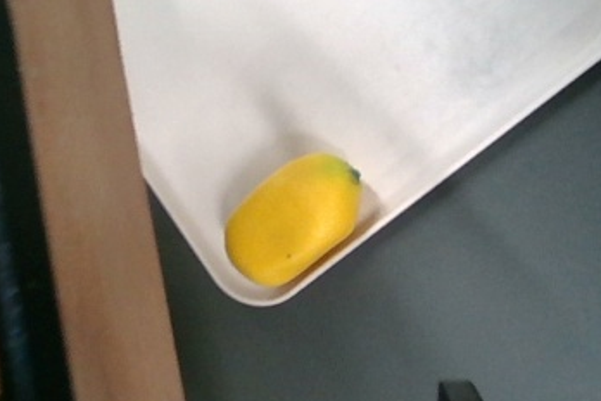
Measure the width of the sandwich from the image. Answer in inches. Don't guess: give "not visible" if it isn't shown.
not visible
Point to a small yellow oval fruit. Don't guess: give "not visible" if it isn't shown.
(294, 216)
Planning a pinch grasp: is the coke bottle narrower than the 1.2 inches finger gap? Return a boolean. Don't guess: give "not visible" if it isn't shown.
not visible
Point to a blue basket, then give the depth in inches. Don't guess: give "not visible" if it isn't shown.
not visible
